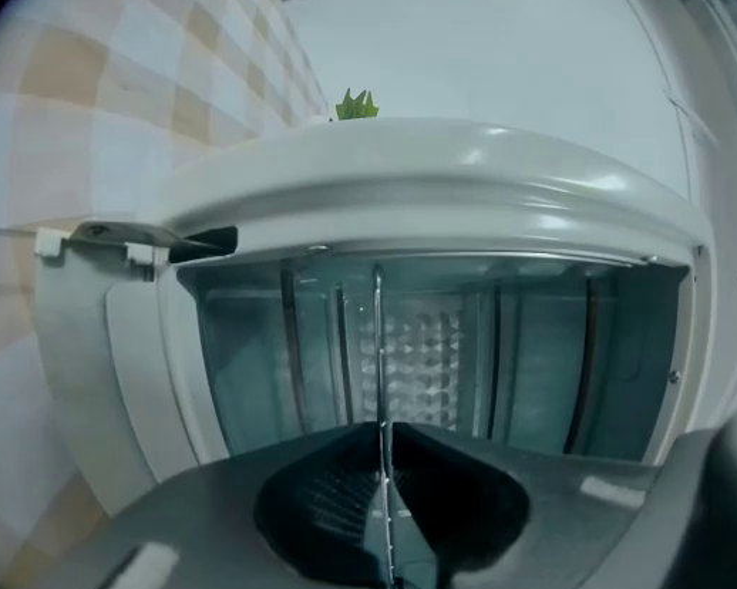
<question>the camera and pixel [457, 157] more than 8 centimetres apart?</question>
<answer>Nope.</answer>
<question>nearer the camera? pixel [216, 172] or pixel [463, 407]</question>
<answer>pixel [216, 172]</answer>
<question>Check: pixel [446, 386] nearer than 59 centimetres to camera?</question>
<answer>Yep.</answer>
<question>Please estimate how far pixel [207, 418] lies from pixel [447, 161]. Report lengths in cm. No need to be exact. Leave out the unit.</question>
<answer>10</answer>
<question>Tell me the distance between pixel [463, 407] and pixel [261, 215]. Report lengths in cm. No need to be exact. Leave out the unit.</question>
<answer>33</answer>
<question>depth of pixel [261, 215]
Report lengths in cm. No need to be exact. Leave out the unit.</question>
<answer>5</answer>
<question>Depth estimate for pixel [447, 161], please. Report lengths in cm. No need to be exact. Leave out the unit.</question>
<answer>4</answer>
